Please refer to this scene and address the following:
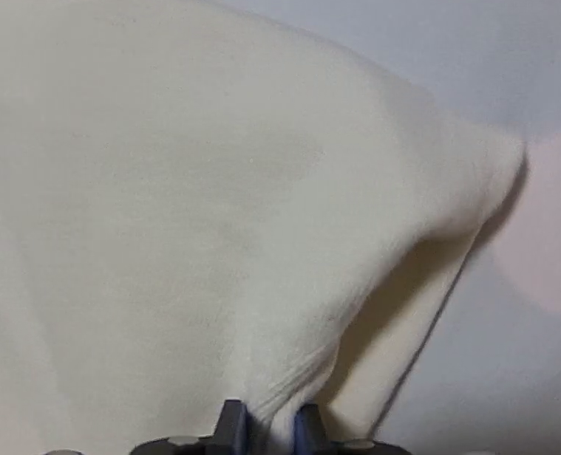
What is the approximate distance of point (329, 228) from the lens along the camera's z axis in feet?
0.420

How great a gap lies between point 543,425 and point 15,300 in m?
0.163

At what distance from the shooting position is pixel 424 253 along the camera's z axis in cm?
13.8

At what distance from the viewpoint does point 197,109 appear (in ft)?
0.492

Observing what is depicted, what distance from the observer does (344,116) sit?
136 millimetres

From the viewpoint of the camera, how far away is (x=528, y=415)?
129mm

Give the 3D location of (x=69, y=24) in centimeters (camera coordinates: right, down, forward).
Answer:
(-7.7, -7.6, 18.5)

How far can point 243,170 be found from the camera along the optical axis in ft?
0.458

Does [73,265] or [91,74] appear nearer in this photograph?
[73,265]

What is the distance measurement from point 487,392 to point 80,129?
14.7cm

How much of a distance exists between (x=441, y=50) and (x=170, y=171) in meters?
0.088

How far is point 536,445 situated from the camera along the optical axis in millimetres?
127

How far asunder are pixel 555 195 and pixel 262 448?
0.103 metres

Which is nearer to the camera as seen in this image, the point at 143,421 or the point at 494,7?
the point at 143,421

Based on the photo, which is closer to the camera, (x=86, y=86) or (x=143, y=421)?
(x=143, y=421)

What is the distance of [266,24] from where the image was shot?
0.169m

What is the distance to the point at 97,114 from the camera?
0.569ft

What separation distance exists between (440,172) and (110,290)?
0.288 feet

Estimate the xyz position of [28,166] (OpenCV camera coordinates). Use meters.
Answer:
(-0.085, -0.022, 0.176)

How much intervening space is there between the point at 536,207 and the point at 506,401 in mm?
53

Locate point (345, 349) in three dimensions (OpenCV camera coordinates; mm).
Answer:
(15, 29, 129)
